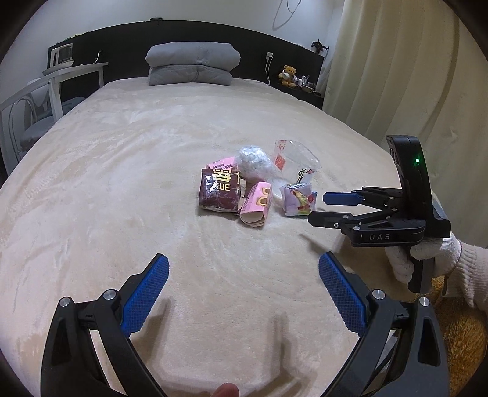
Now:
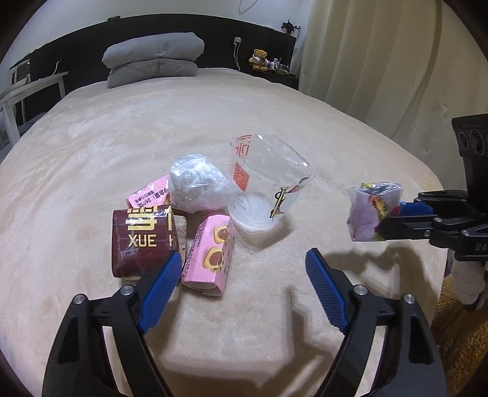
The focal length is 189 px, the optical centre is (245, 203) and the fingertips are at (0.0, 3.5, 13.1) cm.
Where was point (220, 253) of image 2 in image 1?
[266, 199]
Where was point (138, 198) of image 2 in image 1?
[215, 166]
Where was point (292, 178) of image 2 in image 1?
[308, 165]
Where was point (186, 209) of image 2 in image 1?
[245, 177]
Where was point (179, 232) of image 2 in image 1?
[242, 187]
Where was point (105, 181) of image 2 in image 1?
[178, 156]
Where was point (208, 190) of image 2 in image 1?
[261, 166]
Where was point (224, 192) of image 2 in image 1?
[270, 169]
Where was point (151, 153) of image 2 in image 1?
[211, 144]
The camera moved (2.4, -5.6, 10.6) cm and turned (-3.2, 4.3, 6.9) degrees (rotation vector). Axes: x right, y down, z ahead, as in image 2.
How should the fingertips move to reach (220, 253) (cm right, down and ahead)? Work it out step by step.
Same point in image 1: (266, 199)
Lens distortion: small
With the camera's turn undone = (266, 199) rotated by (3.2, -4.3, -6.9) degrees = (251, 187)
Shift in y = 187 - 253 = -66 px
Pixels from centre = 187 - 203 = -16 px
Depth = (focal length * move down - pixels from centre * move ahead) / shift = (189 * (-5.6) - (-16) * 10.6) / (-66) = (-1058.4 - (-169.6)) / (-66) = -888.8 / (-66) = 13.5 cm
Right of the camera = (x - centre x) * depth / focal length = (220 - 245) * 13.5 / 189 = -1.8 cm
Down from the camera = (y - centre y) * depth / focal length = (253 - 203) * 13.5 / 189 = 3.6 cm
From the fingertips = (right, down, depth) - fingertips = (-1.8, 3.6, 13.5) - (0.0, 3.5, 13.1) = (-1.8, 0.1, 0.4) cm
Would the fingertips close on that exact spot? yes
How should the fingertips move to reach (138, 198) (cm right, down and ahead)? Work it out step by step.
Same point in image 1: (215, 166)
Lens distortion: too large to triangulate
Depth by eye: about 14.6 cm
Right of the camera: about -9.4 cm
Down from the camera: about -0.5 cm
From the fingertips = (right, down, depth) - fingertips = (-9.4, -0.5, 14.6) - (0.0, 3.5, 13.1) = (-9.4, -4.0, 1.5) cm
Would the fingertips close on that exact spot? no
